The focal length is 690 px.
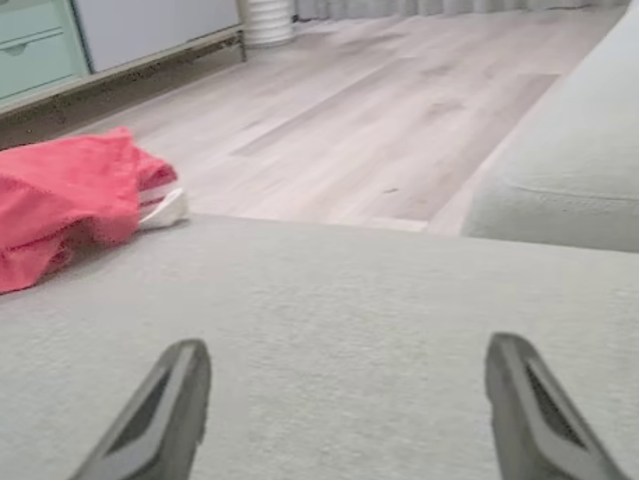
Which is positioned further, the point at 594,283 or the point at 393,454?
the point at 594,283

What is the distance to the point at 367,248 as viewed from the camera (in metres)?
0.46

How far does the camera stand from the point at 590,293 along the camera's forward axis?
1.151 ft

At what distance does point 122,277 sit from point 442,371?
24.2 cm

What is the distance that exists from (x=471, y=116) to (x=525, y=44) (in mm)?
1038

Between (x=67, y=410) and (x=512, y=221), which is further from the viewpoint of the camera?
(x=512, y=221)

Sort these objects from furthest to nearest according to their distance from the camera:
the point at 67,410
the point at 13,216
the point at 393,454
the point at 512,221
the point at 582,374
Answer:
the point at 512,221
the point at 13,216
the point at 67,410
the point at 582,374
the point at 393,454

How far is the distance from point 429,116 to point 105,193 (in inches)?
65.42

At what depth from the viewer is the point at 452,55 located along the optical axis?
9.315 ft

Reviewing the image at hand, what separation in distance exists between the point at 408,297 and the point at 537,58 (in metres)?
2.45

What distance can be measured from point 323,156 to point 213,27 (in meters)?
1.44

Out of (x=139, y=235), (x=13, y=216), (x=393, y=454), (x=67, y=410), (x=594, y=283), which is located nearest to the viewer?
(x=393, y=454)

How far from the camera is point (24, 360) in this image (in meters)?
0.37

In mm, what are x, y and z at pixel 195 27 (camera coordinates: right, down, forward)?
(-509, -865, 2924)

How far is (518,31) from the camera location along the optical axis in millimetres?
3115

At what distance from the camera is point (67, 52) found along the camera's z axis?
2413 millimetres

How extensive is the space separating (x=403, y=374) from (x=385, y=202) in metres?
1.22

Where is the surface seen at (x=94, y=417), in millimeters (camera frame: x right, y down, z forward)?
(-103, 81, 310)

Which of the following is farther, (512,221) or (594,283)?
(512,221)

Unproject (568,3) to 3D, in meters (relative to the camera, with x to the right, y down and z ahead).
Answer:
(1.248, -1.181, 3.526)

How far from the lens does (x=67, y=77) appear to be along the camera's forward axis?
2.42 meters

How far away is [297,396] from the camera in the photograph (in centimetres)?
29.9

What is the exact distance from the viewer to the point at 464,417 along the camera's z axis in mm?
268
